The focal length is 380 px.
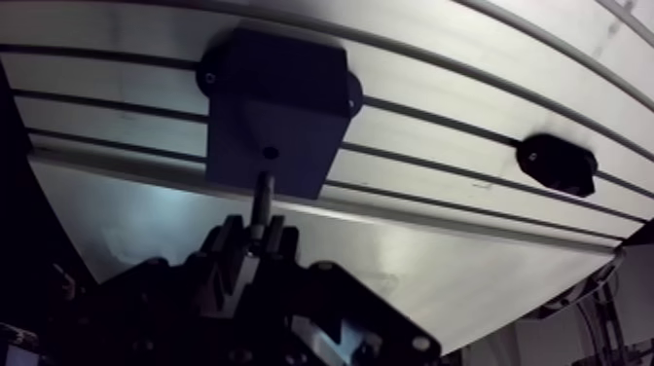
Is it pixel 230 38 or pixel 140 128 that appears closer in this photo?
pixel 230 38

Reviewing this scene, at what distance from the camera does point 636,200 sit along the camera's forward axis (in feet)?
1.168

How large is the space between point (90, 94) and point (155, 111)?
0.060 metres

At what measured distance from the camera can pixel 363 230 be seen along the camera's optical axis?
38.7cm

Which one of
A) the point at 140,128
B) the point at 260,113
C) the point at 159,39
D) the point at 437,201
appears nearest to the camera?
the point at 260,113

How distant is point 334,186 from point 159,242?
0.751 feet

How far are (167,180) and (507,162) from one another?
317mm

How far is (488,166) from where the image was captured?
12.62 inches

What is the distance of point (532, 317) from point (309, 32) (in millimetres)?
694

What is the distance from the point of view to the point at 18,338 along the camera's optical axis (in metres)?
2.718

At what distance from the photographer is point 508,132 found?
28.4 centimetres

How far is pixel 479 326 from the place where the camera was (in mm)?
673

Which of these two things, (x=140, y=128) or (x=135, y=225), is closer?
(x=140, y=128)

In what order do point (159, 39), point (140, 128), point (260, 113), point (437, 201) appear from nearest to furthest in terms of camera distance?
point (260, 113) → point (159, 39) → point (140, 128) → point (437, 201)

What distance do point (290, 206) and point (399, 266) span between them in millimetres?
177

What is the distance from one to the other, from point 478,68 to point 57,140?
1.236 feet

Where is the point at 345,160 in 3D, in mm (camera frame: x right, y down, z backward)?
(19, -28, -319)

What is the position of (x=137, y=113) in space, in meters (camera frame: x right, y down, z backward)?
(-0.152, -0.065, -0.274)

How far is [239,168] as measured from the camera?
0.222 metres

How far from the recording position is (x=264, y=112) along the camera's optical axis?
188 millimetres

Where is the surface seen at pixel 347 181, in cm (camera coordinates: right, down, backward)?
(2.3, -1.1, -34.0)

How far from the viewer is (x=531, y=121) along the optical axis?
0.273 metres

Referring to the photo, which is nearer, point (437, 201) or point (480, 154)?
point (480, 154)
